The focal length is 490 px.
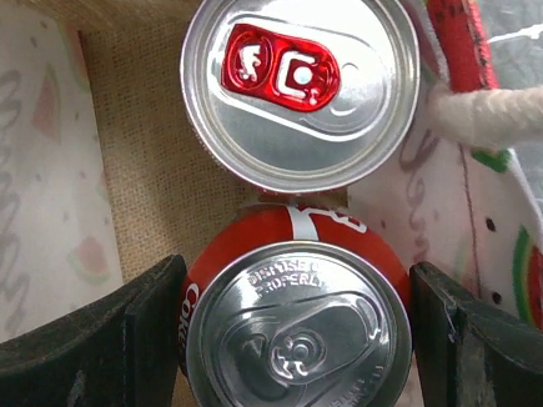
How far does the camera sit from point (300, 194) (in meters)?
0.111

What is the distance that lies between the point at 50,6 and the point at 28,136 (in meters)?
0.046

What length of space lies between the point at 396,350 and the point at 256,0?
85mm

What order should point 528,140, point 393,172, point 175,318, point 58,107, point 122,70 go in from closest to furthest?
point 528,140, point 175,318, point 393,172, point 58,107, point 122,70

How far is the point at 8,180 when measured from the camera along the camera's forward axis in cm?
16.8

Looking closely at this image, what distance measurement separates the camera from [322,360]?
11.4 cm

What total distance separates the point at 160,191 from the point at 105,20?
7.8 centimetres

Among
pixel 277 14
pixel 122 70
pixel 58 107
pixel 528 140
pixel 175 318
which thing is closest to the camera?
pixel 528 140

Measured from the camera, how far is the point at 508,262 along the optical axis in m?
0.100

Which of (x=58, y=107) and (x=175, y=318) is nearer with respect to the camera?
(x=175, y=318)

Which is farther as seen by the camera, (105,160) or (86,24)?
(105,160)

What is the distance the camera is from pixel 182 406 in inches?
9.80

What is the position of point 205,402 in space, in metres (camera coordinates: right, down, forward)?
(-0.015, 0.047, 0.117)

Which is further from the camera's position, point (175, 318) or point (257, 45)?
point (175, 318)

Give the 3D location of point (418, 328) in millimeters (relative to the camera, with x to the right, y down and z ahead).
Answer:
(40, 34, 128)

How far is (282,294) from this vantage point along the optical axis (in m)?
0.113

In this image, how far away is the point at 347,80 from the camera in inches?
4.10

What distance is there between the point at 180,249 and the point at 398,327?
0.150m

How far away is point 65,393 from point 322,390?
0.200 ft

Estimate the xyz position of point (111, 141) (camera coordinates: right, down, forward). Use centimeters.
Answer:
(-7.4, -2.9, 23.9)

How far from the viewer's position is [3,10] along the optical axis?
0.513 feet

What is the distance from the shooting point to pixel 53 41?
0.640 feet

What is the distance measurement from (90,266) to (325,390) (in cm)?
13.7
